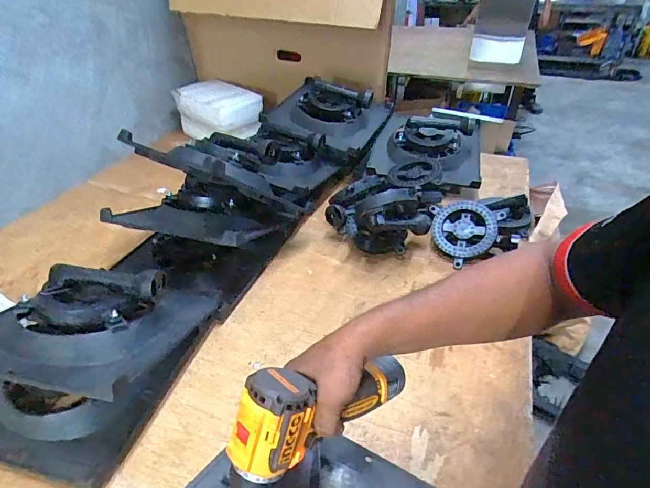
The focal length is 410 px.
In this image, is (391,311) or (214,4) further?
(214,4)

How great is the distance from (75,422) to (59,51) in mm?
904

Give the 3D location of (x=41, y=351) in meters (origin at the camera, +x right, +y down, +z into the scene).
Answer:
(-0.368, 0.140, 0.528)

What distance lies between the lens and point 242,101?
124.6cm

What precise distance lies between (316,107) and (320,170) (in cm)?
20.9

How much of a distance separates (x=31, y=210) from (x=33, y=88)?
0.293 meters

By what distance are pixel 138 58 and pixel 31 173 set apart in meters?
0.465

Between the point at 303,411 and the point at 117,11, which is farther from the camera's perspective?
the point at 117,11

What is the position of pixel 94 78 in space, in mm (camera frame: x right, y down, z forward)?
(-633, -453, 1119)

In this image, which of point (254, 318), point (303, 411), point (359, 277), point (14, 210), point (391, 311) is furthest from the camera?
point (14, 210)

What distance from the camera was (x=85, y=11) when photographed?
103.4cm

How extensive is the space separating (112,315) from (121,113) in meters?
0.879

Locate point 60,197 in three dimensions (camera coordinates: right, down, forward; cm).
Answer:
(-69.5, -12.2, 106.9)

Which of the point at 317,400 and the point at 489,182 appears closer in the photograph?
the point at 317,400

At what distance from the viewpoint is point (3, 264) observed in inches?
34.03

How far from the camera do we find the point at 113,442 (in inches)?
22.18

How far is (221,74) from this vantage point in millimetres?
1478

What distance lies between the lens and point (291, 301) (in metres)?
0.793

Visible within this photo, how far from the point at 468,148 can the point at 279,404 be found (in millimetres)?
957

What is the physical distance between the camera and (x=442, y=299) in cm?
41.9

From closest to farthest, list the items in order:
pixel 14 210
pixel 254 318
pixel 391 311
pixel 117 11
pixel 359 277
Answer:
pixel 391 311 < pixel 254 318 < pixel 359 277 < pixel 14 210 < pixel 117 11

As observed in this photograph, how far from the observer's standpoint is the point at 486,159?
49.07 inches

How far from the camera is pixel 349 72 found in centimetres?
145.1
